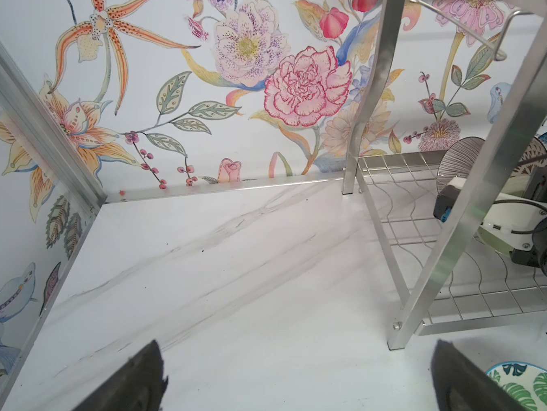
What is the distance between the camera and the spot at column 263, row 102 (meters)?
0.494
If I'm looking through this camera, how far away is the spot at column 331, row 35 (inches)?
16.9
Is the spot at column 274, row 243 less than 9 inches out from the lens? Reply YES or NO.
NO.
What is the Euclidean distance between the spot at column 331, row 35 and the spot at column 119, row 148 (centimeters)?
42.4
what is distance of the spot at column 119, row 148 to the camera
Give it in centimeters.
54.1
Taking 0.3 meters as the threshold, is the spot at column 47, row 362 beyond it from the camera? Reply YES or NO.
YES.
